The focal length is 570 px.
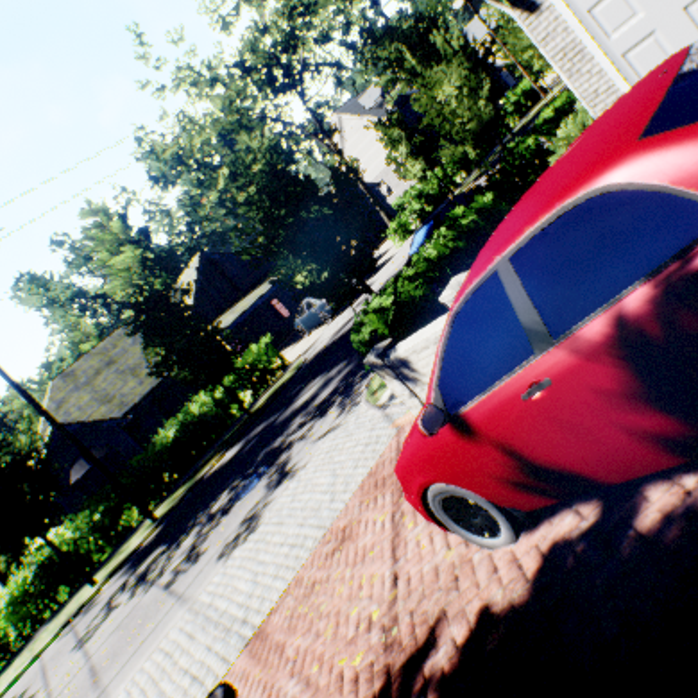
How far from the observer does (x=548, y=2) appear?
8.86 m

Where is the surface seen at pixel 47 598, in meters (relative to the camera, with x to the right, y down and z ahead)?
(-9.83, 8.04, 20.88)

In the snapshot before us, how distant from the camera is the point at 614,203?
2.28 m

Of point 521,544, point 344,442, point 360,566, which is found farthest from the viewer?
point 344,442

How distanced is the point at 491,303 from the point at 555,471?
3.52ft

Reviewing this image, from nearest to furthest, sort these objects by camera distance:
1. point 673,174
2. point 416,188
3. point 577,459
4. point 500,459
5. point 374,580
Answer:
point 673,174, point 577,459, point 500,459, point 374,580, point 416,188

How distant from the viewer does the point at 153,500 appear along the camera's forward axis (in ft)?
75.1

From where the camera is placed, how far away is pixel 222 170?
43.3 feet

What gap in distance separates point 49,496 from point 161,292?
753 cm

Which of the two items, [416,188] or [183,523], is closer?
[183,523]

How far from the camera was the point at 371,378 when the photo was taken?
14.0 m

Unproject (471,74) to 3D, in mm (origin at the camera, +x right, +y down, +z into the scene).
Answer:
(3655, -8187, 15951)

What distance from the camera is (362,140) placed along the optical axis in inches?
2281

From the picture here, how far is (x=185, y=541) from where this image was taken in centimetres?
1555

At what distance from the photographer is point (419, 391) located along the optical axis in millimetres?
9030

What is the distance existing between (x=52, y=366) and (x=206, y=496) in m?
75.8

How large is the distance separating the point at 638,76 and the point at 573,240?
27.9 ft

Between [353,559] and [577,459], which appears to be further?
[353,559]

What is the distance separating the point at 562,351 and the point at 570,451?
26.8 inches

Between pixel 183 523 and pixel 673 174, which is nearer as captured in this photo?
pixel 673 174

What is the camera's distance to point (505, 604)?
375 centimetres

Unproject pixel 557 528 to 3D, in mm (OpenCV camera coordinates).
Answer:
(1364, 1149, 3808)

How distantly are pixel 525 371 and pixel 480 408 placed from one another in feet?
1.61
